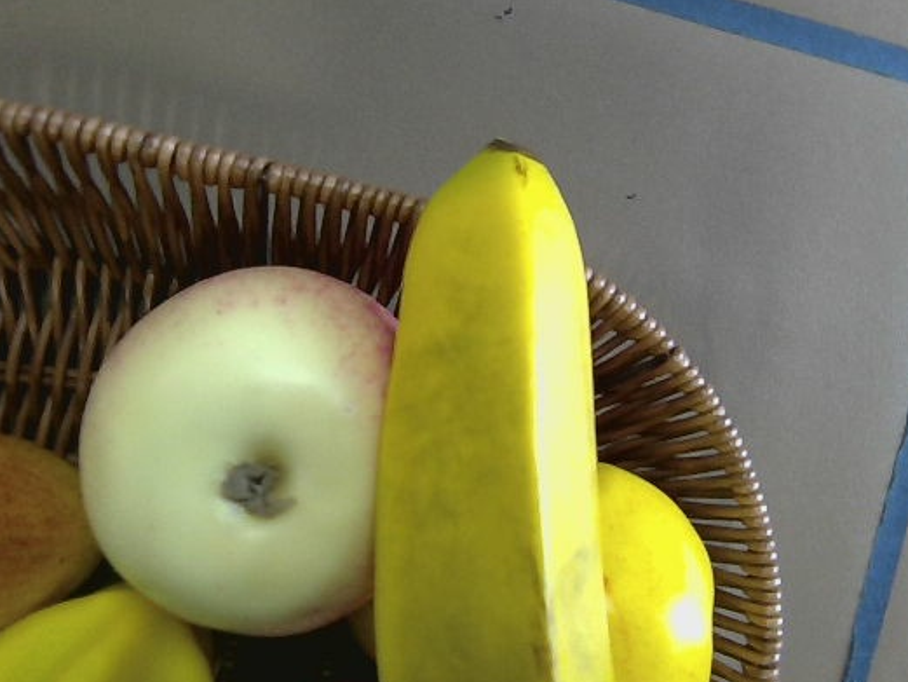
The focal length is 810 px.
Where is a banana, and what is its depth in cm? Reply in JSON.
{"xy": [490, 586], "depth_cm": 13.7}
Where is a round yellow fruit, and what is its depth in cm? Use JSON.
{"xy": [652, 552], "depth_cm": 17.9}
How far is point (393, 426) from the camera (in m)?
0.15
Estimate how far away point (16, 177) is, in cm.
19.3
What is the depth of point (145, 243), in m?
0.21
